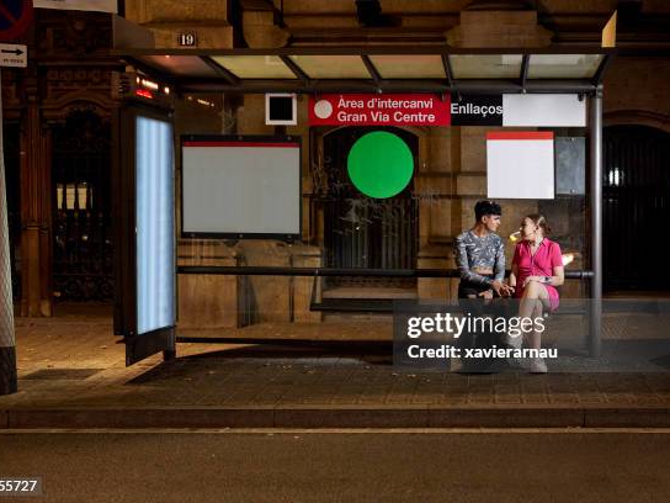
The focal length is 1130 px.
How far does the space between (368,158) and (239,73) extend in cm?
165

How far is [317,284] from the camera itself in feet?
41.0

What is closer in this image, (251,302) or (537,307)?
(537,307)

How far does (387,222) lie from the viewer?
1217 cm

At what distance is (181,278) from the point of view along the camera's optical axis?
526 inches

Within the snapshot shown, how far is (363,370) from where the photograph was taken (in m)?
11.1

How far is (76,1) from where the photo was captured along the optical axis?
10.5m

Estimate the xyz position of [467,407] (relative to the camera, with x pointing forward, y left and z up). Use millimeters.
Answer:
(8994, -1055, -1242)

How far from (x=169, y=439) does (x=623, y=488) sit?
3426 millimetres

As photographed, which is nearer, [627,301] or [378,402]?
[378,402]

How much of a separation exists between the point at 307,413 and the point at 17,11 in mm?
4259

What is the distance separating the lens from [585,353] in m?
11.5

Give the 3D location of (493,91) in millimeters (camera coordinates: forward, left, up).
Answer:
(11460, -1607, 1619)

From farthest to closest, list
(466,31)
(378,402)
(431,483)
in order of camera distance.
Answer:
1. (466,31)
2. (378,402)
3. (431,483)

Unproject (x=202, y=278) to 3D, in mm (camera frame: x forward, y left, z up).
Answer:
(13120, 1542, -308)

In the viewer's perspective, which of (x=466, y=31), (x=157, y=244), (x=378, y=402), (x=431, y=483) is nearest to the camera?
(x=431, y=483)

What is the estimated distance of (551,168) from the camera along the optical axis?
11.4 metres

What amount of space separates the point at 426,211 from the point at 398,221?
40cm

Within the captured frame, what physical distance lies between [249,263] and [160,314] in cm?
140

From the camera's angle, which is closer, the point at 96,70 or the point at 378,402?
the point at 378,402

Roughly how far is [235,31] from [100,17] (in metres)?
1.95

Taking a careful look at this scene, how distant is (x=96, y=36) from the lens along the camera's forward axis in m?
15.2

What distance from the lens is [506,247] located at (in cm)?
1293
